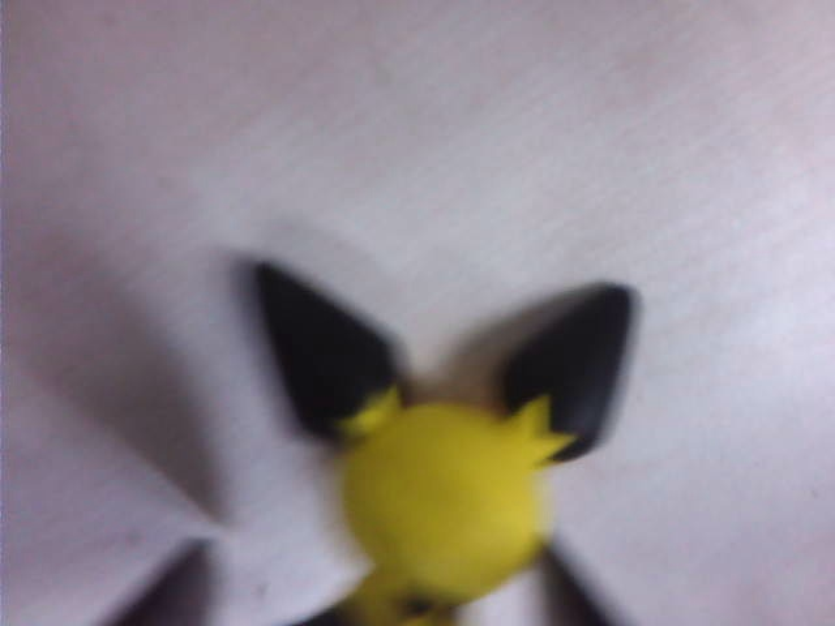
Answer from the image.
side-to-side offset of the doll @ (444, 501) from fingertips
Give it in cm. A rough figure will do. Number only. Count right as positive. 1
